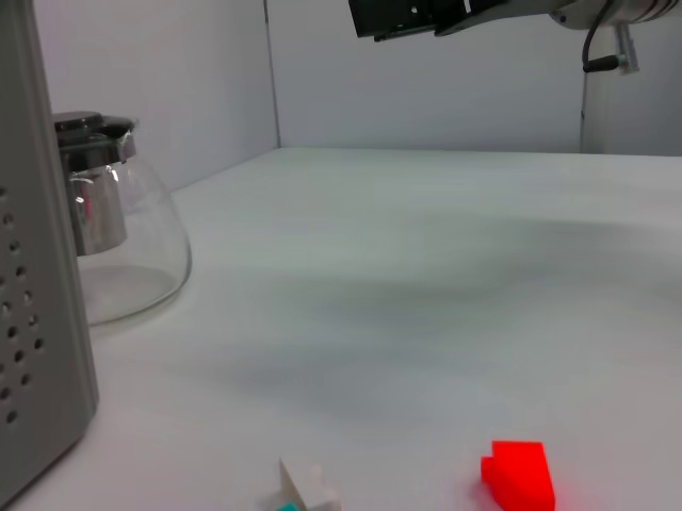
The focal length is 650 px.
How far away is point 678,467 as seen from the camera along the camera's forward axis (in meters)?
0.26

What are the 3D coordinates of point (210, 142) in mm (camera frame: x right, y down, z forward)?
(-148, -142, 781)

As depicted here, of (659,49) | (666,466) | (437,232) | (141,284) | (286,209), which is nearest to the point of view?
(666,466)

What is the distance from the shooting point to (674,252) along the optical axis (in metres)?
0.46

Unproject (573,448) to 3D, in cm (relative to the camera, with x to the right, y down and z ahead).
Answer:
(9.9, 7.8, 27.1)

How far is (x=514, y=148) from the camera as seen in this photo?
826 millimetres

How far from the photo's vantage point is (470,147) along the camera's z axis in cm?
84.4

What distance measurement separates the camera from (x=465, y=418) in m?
0.29

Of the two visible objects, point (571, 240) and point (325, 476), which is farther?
point (571, 240)

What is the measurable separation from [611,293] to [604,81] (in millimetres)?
468

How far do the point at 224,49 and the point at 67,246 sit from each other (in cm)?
58.1

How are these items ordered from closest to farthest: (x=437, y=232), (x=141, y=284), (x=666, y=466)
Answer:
(x=666, y=466) → (x=141, y=284) → (x=437, y=232)

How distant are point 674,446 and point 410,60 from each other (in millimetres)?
656

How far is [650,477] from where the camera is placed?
25.2 cm

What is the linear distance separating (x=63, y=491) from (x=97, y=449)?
2.8 centimetres

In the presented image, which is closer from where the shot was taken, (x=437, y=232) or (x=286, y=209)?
(x=437, y=232)

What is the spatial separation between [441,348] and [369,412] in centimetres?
7.1

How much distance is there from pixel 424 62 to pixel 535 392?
0.60 m

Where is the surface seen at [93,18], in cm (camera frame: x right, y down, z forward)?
(-22.0, -22.1, 60.0)

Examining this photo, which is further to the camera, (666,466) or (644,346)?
(644,346)

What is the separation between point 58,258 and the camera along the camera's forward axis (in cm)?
26.2

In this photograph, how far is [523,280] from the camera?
43.6 centimetres

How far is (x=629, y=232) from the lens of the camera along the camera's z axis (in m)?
0.51
